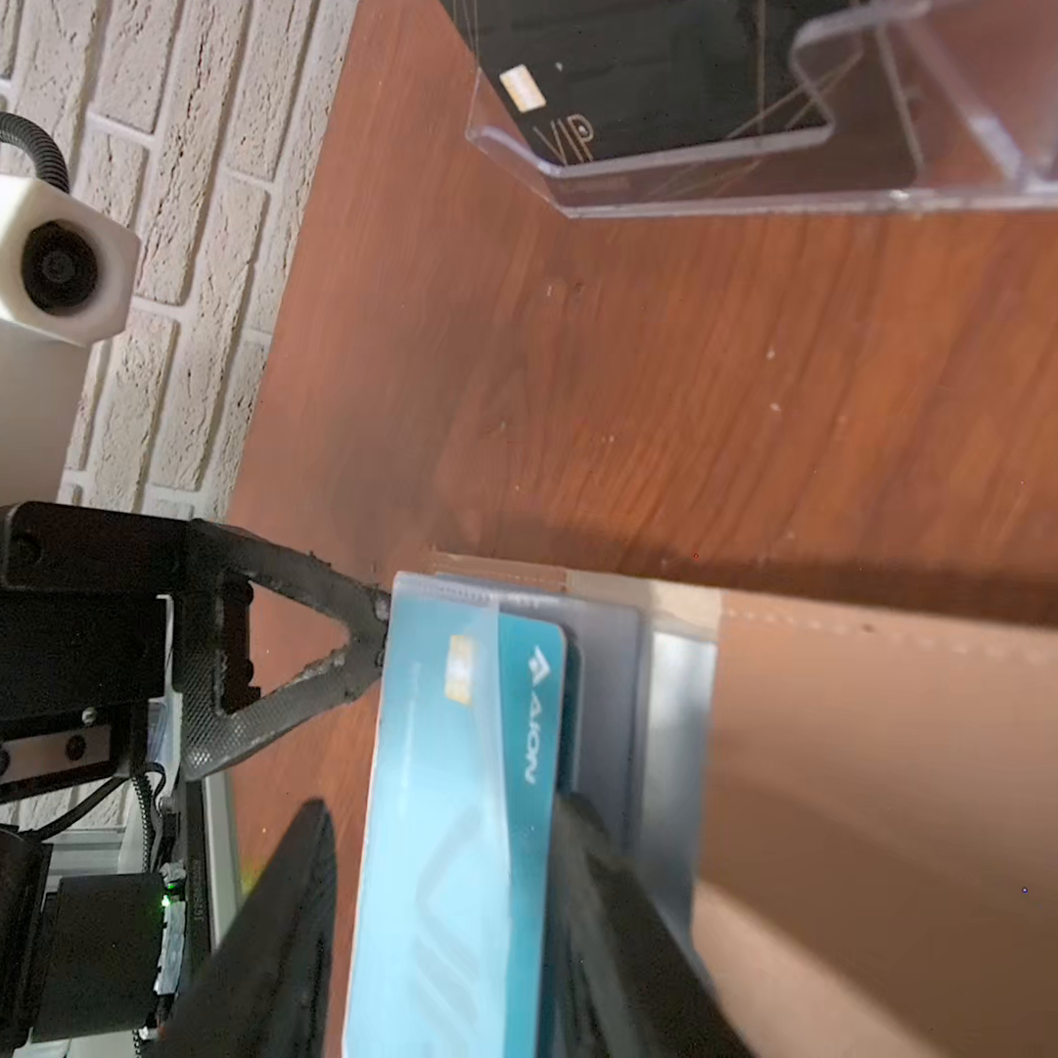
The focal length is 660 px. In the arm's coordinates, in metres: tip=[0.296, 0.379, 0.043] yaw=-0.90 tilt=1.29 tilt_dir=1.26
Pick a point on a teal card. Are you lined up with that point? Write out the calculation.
Teal card: at (456, 800)
Spot straight below the gripper: (520, 828)
Offset right in the picture ≈ -0.015 m
Offset up in the picture ≈ 0.005 m
Picture right, in the arm's axes = (cos(yaw), sin(yaw)) = (cos(-0.90), sin(-0.90)) = (0.622, -0.783)
Picture up, in the arm's axes = (-sin(yaw), cos(yaw)) = (0.783, 0.622)
Move = offset right × picture right + offset up × picture up = -0.015 × (0.622, -0.783) + 0.005 × (0.783, 0.622) = (-0.005, 0.015) m
Goal = tip + move = (0.296, 0.379) + (-0.005, 0.015) = (0.291, 0.394) m
Distance to move = √((-0.005)² + 0.015²) = 0.016 m
Lined up (within 0.02 m)? 0.016 < 0.02, so yes
